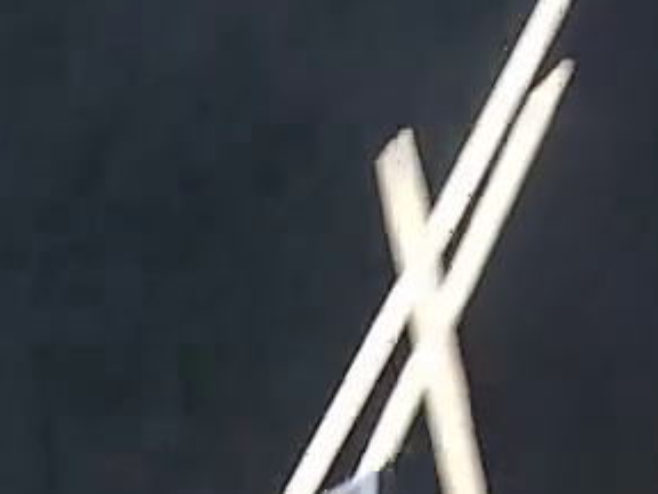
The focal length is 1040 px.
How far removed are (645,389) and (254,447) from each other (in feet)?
0.331

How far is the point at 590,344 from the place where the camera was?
0.861 feet

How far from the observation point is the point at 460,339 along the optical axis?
0.849 feet

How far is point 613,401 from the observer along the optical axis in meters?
0.259

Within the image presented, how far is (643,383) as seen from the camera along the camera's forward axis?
0.261 m

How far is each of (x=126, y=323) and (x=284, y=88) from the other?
0.072 metres

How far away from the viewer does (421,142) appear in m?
0.271

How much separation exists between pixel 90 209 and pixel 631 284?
13.8cm

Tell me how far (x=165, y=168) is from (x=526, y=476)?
117mm

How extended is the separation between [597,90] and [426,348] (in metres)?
0.088

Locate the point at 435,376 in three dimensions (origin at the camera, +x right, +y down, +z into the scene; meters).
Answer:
(0.026, 0.032, 0.253)

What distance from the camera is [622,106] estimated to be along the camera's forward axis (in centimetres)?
28.1

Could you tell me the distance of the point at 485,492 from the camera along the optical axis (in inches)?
9.83

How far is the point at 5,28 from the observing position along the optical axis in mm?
266

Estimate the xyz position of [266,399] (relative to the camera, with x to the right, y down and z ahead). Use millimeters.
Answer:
(-15, 36, 250)

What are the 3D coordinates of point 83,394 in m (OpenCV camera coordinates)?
(-0.056, 0.034, 0.246)

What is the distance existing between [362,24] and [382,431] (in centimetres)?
10.7

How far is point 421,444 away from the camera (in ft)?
0.820
